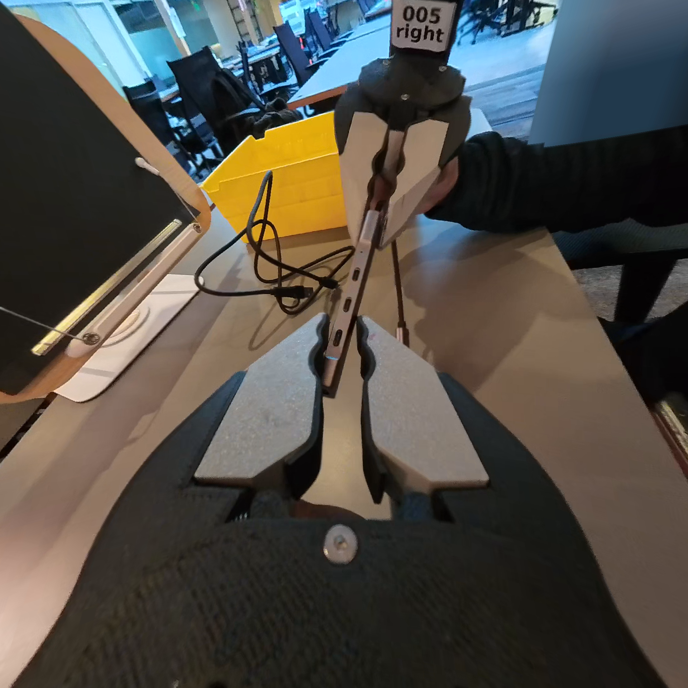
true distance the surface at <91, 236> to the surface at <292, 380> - 333 millimetres
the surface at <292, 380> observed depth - 91 millimetres
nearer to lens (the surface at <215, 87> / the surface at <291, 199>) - the surface at <291, 199>
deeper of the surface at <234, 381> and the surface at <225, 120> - the surface at <225, 120>
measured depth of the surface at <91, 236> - 291 millimetres
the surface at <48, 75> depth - 286 millimetres
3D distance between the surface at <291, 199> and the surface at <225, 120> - 1885 millimetres
